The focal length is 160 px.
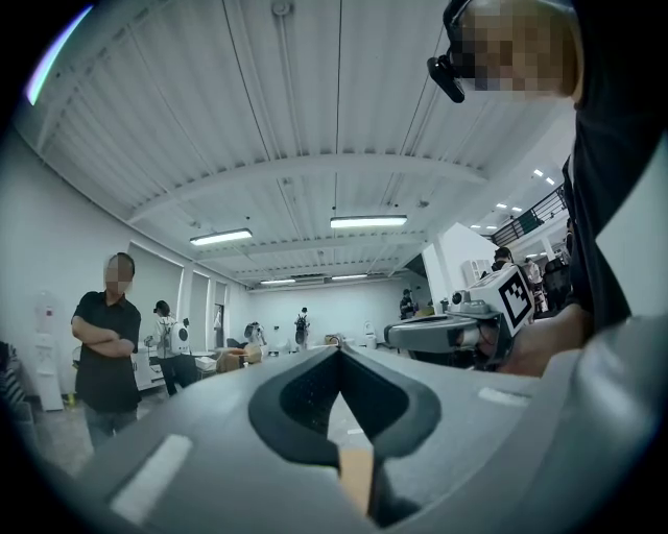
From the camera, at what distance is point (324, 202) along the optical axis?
2239 millimetres

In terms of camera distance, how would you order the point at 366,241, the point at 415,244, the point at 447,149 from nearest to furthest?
the point at 447,149, the point at 366,241, the point at 415,244

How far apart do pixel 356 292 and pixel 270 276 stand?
2.95 meters

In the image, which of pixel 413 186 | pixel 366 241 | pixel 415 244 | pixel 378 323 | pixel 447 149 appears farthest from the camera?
pixel 378 323

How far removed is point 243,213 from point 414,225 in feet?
10.64

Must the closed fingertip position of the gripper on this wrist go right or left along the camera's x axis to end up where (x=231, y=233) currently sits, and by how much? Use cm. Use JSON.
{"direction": "left", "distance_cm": 158.8}

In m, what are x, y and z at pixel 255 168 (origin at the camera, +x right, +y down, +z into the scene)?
(-0.866, -1.085, 1.406)

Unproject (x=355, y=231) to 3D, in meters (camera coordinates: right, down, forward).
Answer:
(0.394, -0.790, 3.152)

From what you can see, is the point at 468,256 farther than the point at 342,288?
No

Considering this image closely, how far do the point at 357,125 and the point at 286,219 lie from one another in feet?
5.84

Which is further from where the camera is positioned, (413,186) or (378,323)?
(378,323)

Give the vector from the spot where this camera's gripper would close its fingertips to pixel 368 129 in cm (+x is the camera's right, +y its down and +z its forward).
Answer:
(31.1, -141.7, 110.8)

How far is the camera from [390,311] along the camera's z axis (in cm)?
547.8

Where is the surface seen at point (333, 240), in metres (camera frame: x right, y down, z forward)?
(-0.056, -0.624, 3.322)

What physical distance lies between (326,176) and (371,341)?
514.2cm

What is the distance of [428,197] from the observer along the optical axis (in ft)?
7.27

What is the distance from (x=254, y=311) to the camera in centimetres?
513.0

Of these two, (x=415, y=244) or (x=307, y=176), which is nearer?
(x=307, y=176)

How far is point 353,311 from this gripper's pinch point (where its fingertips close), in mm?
5486

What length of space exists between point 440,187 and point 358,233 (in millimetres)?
1763

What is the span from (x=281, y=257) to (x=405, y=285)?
457.8 centimetres

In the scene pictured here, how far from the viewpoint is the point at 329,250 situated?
3.89 metres

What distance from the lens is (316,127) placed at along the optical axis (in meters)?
1.17

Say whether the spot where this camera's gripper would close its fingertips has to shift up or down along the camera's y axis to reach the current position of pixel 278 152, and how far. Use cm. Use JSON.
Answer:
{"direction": "up", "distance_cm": 127.0}

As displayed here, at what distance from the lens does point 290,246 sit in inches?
128.02

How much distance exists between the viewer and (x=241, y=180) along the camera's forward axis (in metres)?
1.41

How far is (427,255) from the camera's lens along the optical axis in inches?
146.88
